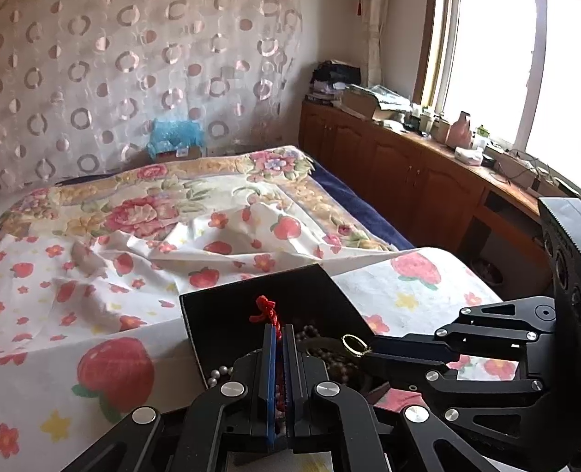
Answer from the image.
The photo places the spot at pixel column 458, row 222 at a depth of 1.20 metres.
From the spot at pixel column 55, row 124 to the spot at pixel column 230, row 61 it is 1.22 metres.
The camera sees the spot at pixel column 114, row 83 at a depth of 1.32 metres.
